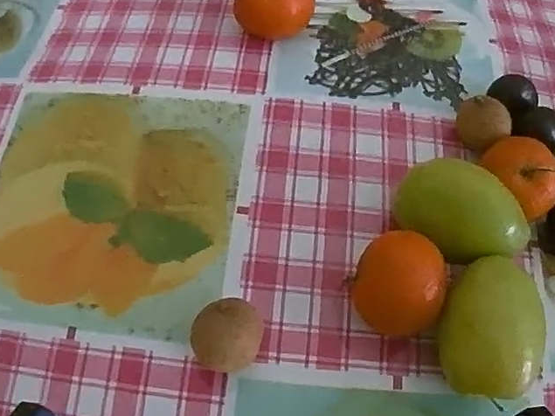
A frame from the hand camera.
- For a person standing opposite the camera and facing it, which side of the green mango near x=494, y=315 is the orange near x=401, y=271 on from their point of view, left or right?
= right
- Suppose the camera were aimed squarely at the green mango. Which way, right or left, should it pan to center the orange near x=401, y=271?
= left
